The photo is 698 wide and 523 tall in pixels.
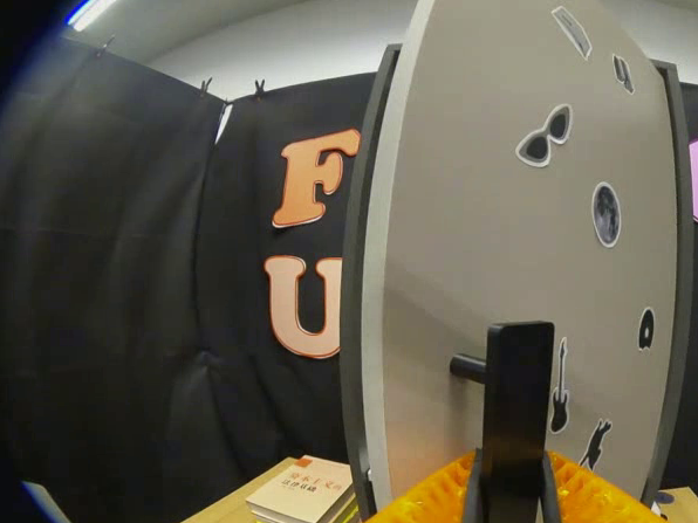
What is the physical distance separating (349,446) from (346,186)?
0.75 metres

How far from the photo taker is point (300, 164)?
3.522 ft

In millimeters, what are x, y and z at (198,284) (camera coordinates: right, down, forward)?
(-478, 66, 1125)

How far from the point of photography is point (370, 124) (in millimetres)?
432

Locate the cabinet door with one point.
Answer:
[500,246]

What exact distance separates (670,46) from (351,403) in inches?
62.57

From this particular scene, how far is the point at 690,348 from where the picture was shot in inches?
24.10

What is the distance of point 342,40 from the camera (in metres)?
1.24

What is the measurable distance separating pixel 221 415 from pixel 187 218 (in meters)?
0.67

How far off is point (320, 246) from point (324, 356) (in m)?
0.31

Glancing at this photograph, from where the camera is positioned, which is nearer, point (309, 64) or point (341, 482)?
point (341, 482)

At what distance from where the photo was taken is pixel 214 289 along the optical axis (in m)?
1.11

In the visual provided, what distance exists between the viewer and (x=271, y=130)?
1171 millimetres

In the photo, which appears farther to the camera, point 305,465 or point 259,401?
point 259,401

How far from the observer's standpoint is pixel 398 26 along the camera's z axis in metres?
1.16

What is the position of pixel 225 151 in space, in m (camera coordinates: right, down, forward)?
(-0.459, -0.420, 1.231)

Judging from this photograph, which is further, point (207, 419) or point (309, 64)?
point (309, 64)

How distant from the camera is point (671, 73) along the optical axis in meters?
0.30
